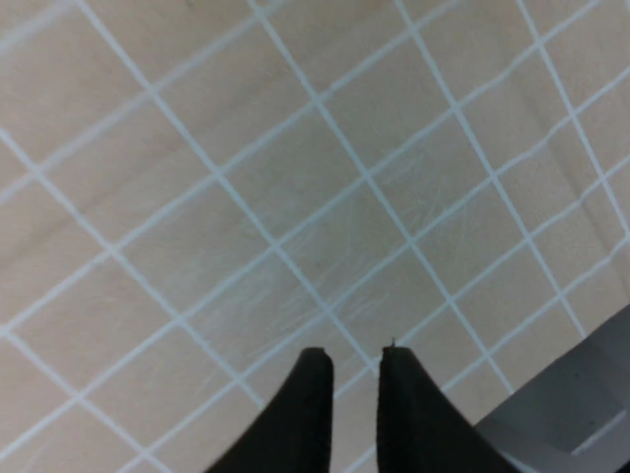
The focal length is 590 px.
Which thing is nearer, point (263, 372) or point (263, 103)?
point (263, 103)

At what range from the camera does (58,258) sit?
0.727ft

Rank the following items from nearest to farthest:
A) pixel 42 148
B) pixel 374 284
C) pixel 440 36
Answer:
pixel 42 148 < pixel 440 36 < pixel 374 284

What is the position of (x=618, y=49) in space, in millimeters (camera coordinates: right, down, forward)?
(139, -85, 266)

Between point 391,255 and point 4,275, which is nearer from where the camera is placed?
point 4,275

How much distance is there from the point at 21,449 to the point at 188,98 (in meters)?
0.151

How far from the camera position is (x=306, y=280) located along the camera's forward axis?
25.2 cm

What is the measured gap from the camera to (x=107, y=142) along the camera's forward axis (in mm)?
216

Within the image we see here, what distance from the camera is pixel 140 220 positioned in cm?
22.6

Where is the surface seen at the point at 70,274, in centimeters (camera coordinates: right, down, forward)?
(-9.0, 1.4, 22.4)

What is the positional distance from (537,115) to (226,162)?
0.140m

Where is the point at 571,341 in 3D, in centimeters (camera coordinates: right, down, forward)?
(13.5, 5.5, 30.5)

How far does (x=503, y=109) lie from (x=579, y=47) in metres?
0.045

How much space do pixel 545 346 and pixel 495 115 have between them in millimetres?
125

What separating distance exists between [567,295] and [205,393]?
18.4 cm

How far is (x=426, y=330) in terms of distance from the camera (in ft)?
0.909

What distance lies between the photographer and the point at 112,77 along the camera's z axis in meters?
0.211

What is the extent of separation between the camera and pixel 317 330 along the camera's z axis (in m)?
0.260

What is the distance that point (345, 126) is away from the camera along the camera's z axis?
23.9 centimetres

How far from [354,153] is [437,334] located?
9.9 cm

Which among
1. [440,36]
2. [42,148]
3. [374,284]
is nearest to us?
[42,148]

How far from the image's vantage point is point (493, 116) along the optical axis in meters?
0.257

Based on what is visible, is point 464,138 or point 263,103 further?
point 464,138
